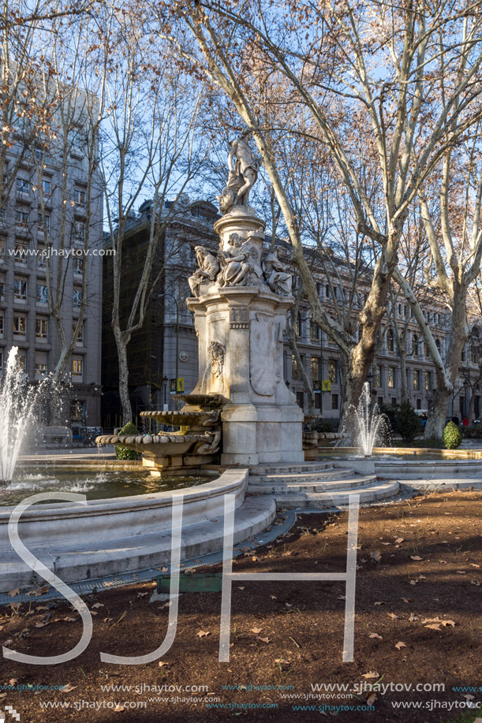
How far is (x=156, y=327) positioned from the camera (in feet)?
123

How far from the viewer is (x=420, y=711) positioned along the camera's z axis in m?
2.63

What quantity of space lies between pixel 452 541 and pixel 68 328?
110ft

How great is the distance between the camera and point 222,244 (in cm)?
1135

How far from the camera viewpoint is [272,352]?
10406 millimetres

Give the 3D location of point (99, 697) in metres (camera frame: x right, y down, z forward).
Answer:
(-0.75, 1.79, 2.75)

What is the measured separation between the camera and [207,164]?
76.3ft

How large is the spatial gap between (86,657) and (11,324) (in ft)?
111

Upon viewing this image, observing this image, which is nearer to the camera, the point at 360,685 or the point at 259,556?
the point at 360,685

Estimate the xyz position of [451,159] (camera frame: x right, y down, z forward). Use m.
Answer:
(7.81, -7.48, 19.11)

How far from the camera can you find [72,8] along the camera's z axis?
1038cm

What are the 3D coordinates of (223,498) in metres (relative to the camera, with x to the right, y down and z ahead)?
(-0.21, 1.68, 6.32)

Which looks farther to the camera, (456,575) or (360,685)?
(456,575)

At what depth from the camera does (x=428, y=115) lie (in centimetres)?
1427

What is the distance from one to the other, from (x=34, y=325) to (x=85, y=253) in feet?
55.9

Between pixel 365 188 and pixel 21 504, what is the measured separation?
61.3 feet

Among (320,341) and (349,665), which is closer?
(349,665)

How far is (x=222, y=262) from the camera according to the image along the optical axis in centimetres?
1062

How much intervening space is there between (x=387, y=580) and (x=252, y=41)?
12.7m

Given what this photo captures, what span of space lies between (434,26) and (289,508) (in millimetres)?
10750

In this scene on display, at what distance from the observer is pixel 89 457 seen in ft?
36.3

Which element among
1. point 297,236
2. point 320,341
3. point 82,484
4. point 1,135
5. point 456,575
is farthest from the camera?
point 320,341

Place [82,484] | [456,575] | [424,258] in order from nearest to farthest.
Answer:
[456,575], [82,484], [424,258]
